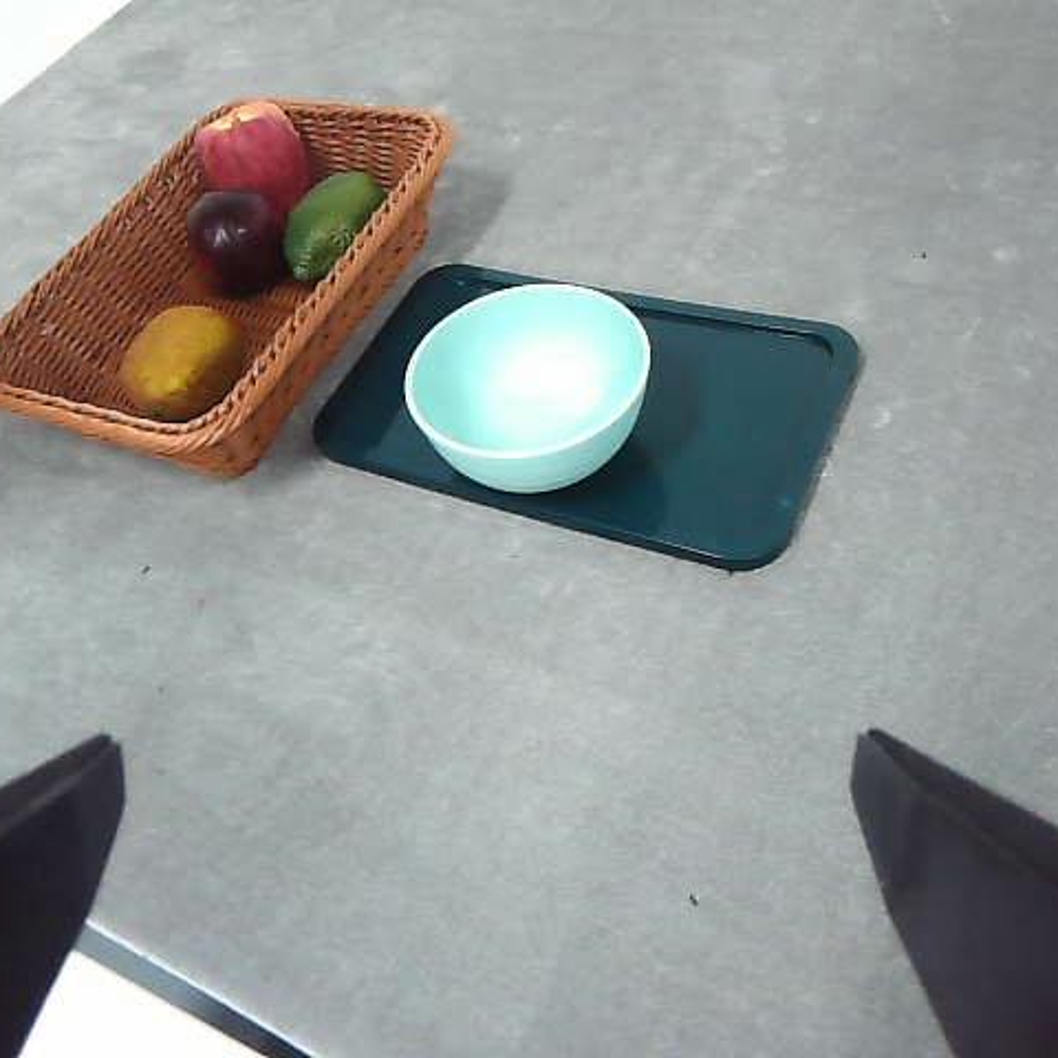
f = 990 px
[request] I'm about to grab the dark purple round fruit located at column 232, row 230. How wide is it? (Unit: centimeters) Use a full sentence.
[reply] The dark purple round fruit located at column 232, row 230 has a width of 5.0 cm.
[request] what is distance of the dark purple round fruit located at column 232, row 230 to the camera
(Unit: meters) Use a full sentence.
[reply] In camera coordinates, the dark purple round fruit located at column 232, row 230 has a depth of 0.594 m.
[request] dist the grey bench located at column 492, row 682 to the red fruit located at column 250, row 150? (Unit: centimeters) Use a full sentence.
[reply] Measured in 3D, the distance from the grey bench located at column 492, row 682 to the red fruit located at column 250, row 150 is 38.5 cm.
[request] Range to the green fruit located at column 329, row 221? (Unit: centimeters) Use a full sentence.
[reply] Relative to the camera, the green fruit located at column 329, row 221 sits at a depth of 58.9 cm.
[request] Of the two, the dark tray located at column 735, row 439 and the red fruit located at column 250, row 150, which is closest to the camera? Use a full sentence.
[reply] Comparing the dark tray located at column 735, row 439 and the red fruit located at column 250, row 150, the smaller distance from the camera belongs to the dark tray.
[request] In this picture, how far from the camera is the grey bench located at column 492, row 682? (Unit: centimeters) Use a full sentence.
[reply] The camera sees the grey bench located at column 492, row 682 at a depth of 44.4 cm.
